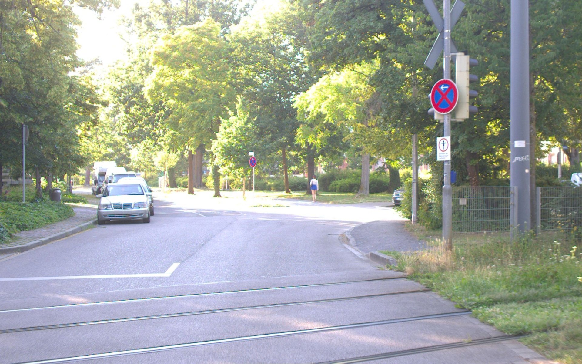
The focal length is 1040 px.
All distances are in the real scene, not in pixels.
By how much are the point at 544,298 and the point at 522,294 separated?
26cm

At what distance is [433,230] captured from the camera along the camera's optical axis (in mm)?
25650

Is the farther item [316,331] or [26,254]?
[26,254]

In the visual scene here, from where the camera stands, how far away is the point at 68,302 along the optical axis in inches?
480

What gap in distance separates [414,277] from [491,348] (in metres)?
6.14

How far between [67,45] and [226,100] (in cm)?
4487

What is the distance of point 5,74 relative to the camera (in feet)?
106

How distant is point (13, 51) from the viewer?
3253 centimetres

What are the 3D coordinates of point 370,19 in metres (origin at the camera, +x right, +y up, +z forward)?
(1.86, 3.60, 23.74)

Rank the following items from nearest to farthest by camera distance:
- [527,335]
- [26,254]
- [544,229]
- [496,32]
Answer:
1. [527,335]
2. [26,254]
3. [544,229]
4. [496,32]

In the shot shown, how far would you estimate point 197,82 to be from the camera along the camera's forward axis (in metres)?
79.2

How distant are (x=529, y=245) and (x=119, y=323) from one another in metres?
10.2

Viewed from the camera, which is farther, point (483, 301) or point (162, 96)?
point (162, 96)

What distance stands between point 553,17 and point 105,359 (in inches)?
576

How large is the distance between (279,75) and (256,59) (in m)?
2.12

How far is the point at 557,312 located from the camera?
35.9 ft

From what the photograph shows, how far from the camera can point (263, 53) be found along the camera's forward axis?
246 ft

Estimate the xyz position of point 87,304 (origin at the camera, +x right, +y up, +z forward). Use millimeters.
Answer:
(-2339, -1455, 12060)

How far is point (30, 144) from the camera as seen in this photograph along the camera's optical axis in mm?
37775

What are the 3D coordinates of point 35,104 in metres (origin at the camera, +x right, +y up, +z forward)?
(-9.46, 2.74, 38.71)

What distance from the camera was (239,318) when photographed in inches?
422

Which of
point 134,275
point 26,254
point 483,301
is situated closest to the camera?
point 483,301
